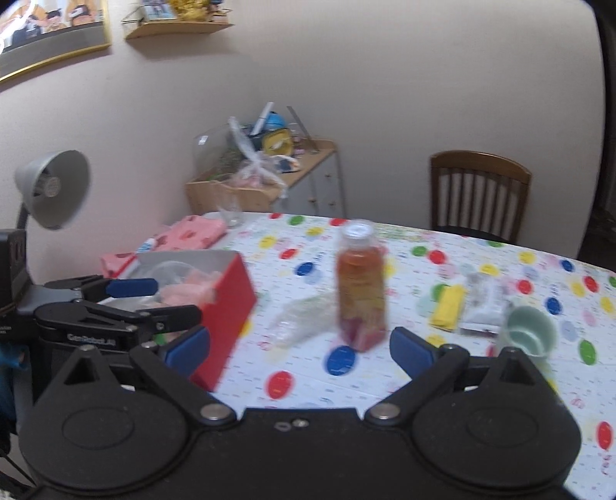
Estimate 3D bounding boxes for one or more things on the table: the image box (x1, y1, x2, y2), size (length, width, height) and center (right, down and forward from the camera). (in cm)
- yellow packet: [430, 285, 465, 332], [8.6, 4.1, 2.2], [23.1, 9.3, 42.2] cm

